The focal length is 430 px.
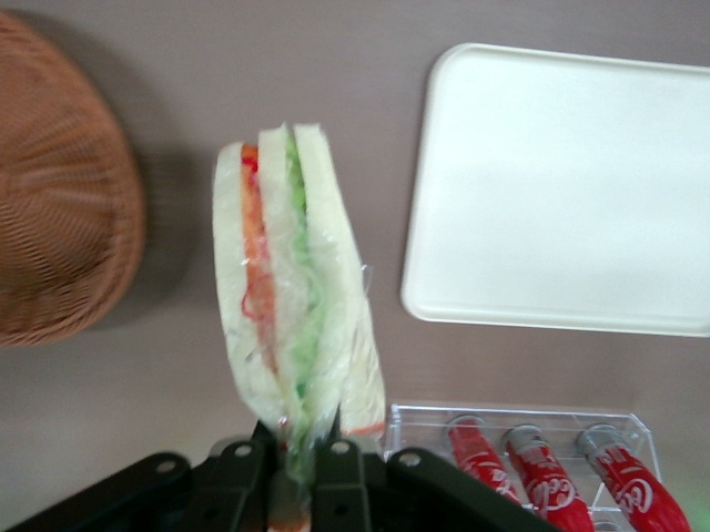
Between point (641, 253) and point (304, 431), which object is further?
point (641, 253)

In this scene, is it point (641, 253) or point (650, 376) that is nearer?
point (641, 253)

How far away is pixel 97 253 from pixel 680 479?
0.761 metres

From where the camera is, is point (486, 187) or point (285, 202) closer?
point (285, 202)

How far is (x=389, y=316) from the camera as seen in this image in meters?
0.468

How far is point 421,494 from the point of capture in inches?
3.93

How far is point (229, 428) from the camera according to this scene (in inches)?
20.52

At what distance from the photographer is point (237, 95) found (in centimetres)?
37.8

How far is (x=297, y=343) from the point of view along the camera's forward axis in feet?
0.408

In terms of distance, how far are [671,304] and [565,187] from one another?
0.194 m

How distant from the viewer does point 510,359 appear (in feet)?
1.622

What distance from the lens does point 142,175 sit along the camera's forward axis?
1.312ft

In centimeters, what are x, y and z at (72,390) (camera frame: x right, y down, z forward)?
(-32.9, 13.7, 49.3)

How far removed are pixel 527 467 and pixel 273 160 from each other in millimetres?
486

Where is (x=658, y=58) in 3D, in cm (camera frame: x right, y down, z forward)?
(26.4, -18.8, 37.6)

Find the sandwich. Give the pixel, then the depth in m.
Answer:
(291, 290), 0.126 m

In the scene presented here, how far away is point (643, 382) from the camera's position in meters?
0.513

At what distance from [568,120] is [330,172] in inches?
13.43
